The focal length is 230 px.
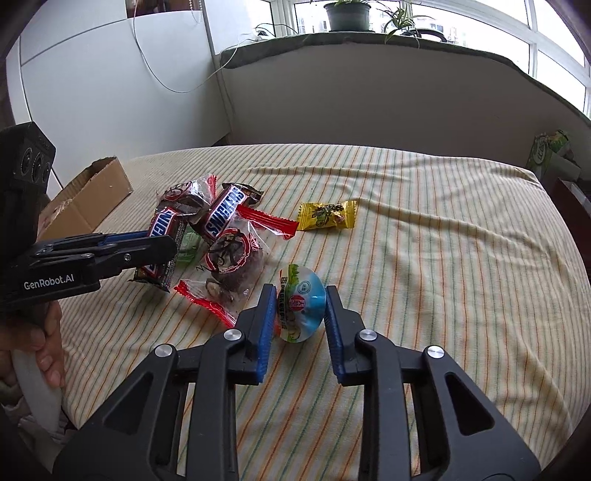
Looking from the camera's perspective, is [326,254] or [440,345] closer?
[440,345]

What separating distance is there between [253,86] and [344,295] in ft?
2.409

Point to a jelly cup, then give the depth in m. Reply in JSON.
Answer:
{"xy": [301, 302], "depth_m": 0.108}

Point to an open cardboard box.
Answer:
(92, 195)

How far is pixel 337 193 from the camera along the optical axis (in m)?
0.210

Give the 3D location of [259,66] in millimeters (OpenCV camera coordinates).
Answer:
(-117, -525, 568)

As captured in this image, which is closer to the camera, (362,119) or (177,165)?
(177,165)

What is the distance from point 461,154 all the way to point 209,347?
0.770 meters

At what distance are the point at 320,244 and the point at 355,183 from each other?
0.275ft

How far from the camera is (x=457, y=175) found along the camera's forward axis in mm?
210

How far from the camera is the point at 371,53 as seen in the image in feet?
1.452

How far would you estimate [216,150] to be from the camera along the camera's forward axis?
32.5 cm

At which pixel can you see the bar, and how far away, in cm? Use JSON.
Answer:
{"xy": [164, 222], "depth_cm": 15.4}

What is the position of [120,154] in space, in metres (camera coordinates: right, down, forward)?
(-0.426, -0.191, 0.406)

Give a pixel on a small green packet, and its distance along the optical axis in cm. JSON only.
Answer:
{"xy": [188, 248], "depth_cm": 18.0}

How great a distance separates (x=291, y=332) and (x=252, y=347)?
0.040 m

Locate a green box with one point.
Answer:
(550, 151)

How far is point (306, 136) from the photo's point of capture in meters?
0.702

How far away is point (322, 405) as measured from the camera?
0.091 m

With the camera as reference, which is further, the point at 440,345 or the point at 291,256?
the point at 291,256

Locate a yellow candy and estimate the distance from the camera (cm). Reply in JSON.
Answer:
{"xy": [327, 217], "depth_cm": 17.7}

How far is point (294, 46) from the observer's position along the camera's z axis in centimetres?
49.3

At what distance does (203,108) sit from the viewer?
2.058ft
